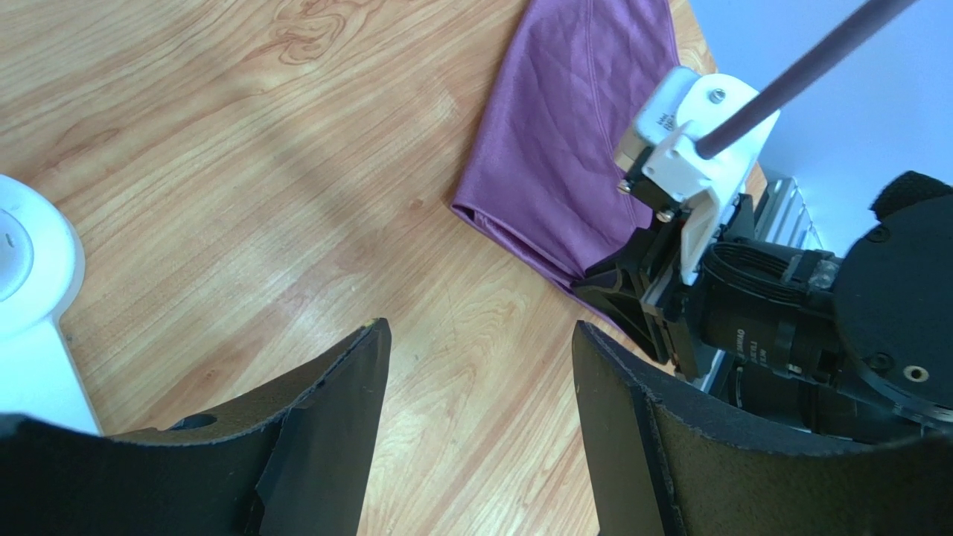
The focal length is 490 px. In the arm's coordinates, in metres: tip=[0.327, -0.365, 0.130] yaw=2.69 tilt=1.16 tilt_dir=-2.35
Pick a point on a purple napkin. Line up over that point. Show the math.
Purple napkin: pixel (590, 58)
Going straight down, the gripper lands at: (344, 342)
Gap right in the image ≈ 0.186 m
Gap up in the image ≈ 0.230 m
Image right, in the arm's axes = (cos(yaw), sin(yaw)) = (cos(2.69), sin(2.69)) = (-0.900, 0.436)
Image up, in the arm's axes = (-sin(yaw), cos(yaw)) = (-0.436, -0.900)
Move = gap right * image right + gap up * image up = 0.186 * (-0.900, 0.436) + 0.230 * (-0.436, -0.900) = (-0.268, -0.126) m
New position = tip + move = (0.327, -0.365) + (-0.268, -0.126) = (0.059, -0.491) m
Length of the move = sqrt((-0.268)^2 + (-0.126)^2) = 0.296 m
Lined up before the move (within 0.02 m)? 0.296 >= 0.02, so no
